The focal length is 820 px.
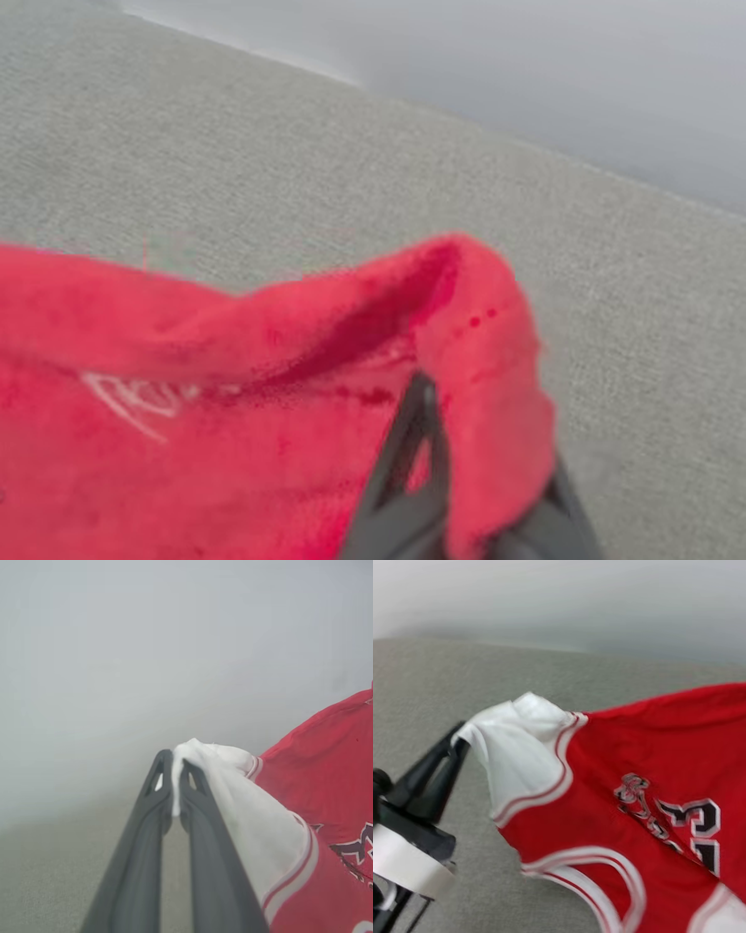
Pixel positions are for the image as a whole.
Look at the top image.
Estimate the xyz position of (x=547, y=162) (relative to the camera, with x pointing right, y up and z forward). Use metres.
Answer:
(0.093, 0.063, 0.433)

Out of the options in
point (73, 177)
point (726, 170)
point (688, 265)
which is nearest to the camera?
point (688, 265)

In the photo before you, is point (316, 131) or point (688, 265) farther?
point (316, 131)

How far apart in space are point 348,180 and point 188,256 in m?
0.09

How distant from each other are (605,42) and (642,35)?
0.03m

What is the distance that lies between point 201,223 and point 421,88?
31.7 cm

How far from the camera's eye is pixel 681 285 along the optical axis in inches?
14.62

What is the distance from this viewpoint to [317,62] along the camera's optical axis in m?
0.72

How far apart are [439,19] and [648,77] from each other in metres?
0.16

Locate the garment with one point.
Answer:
(463, 316)

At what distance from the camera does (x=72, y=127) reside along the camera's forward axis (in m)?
0.47

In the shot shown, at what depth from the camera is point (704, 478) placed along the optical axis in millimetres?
310

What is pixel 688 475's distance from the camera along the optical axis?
0.31 metres

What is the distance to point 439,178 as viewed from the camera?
0.43 metres

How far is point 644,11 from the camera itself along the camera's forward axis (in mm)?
514

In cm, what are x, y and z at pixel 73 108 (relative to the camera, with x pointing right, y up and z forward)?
(-16.5, 9.4, 47.9)

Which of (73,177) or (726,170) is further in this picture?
(726,170)

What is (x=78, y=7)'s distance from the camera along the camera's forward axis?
0.55m
